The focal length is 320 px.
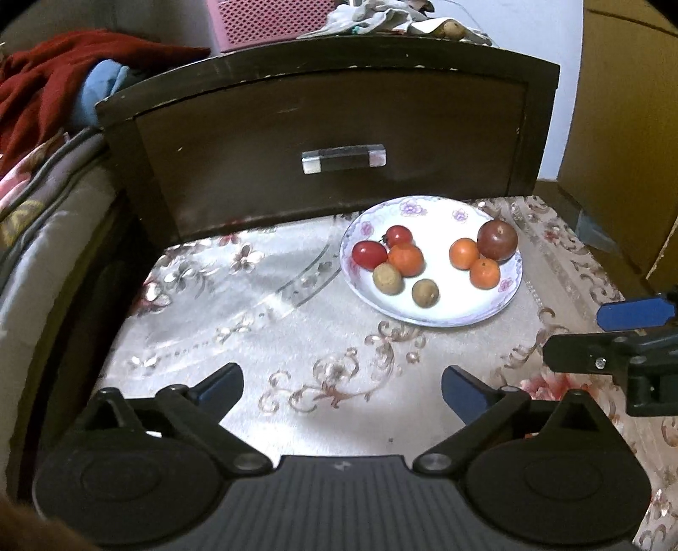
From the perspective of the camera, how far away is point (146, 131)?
0.881 feet

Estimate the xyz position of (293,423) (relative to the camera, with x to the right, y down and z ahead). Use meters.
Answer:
(-0.038, 0.102, 0.233)

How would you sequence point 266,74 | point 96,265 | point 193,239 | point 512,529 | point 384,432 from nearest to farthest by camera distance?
point 512,529 → point 384,432 → point 266,74 → point 96,265 → point 193,239

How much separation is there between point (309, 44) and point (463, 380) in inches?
12.13

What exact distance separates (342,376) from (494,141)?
0.327 meters

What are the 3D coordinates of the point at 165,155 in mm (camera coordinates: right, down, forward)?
(-202, -159, 297)

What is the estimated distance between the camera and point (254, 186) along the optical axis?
0.347 meters

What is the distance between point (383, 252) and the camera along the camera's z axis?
30.5 centimetres

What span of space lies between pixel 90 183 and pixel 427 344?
415mm

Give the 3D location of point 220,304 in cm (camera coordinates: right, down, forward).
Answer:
(-12.7, 1.1, 31.6)

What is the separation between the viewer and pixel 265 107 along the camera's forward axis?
27.9cm

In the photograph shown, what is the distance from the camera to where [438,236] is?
34.4 centimetres

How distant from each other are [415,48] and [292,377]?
1.116ft

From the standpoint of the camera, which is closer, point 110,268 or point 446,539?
point 446,539

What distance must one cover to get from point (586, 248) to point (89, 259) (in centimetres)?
61.7

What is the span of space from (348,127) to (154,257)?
0.975 ft

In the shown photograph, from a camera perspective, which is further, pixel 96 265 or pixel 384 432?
pixel 96 265

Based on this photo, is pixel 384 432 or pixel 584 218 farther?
pixel 584 218

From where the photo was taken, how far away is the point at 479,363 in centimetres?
25.1

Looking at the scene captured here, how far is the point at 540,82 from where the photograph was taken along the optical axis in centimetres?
25.8

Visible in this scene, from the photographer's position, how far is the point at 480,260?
0.931 ft

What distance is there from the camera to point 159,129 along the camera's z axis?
0.272 m

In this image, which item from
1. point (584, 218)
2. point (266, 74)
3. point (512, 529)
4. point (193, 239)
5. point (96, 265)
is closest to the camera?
point (512, 529)
